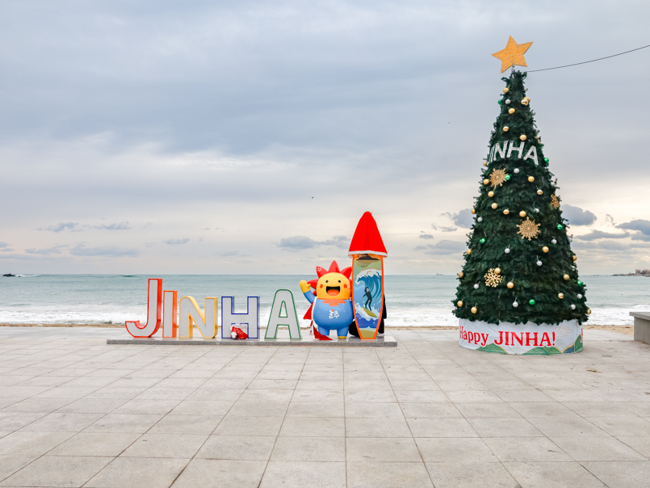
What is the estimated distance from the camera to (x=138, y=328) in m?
12.5

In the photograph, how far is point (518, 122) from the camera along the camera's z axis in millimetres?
11243

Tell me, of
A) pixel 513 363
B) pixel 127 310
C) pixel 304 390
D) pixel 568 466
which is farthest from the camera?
pixel 127 310

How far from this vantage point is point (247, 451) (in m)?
4.89

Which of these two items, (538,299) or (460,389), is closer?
(460,389)

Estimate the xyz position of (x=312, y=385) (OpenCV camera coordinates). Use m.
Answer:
(-0.23, 2.54, 7.78)

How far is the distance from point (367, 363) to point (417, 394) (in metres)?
2.61

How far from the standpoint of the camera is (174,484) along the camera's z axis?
13.6 ft

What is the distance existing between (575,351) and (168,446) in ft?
32.8

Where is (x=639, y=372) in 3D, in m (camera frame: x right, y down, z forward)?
(6.39, 2.62, 8.77)

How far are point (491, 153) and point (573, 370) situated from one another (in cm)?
574

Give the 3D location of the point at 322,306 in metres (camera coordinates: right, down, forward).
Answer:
(-0.06, 1.76, 12.22)

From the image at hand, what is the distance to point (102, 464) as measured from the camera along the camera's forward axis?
15.1 ft

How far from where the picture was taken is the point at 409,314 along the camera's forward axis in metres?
26.1

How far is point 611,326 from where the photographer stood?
18232 millimetres

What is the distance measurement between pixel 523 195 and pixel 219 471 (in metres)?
9.64

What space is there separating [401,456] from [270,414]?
214 cm

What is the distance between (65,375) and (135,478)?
5423mm

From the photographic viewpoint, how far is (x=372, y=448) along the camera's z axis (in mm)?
4984

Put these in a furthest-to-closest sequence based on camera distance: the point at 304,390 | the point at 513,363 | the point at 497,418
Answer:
1. the point at 513,363
2. the point at 304,390
3. the point at 497,418

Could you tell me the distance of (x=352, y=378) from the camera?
8.35 m

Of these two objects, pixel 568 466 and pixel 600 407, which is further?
pixel 600 407

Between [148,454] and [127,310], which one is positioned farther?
[127,310]
